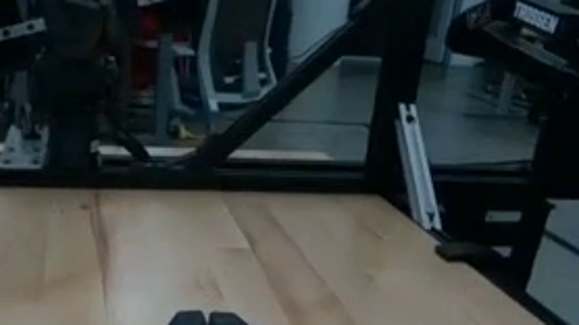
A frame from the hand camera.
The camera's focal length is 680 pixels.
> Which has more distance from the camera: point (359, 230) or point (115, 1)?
point (359, 230)
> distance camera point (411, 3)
77.5 cm
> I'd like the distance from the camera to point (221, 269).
56.6 cm
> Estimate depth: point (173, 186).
75.4 cm
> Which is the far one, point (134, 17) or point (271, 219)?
point (271, 219)
